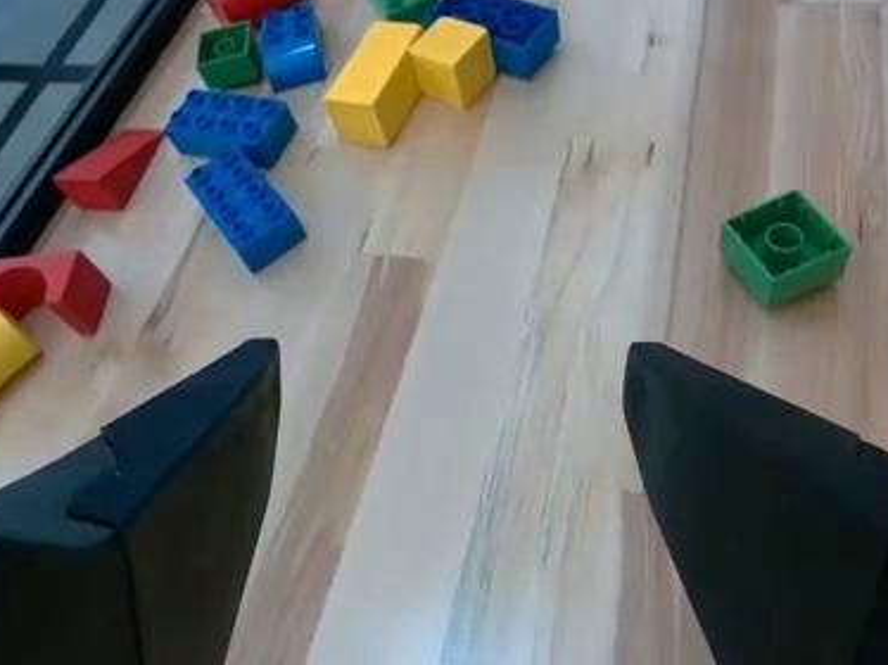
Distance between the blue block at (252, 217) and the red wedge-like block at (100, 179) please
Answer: The straight-line distance between the blue block at (252, 217) and the red wedge-like block at (100, 179) is 3.9 in.
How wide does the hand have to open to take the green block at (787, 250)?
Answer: Width-wise, the green block at (787, 250) comes in at 1.5 in.
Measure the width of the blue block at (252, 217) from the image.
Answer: Width-wise, the blue block at (252, 217) comes in at 1.2 in.
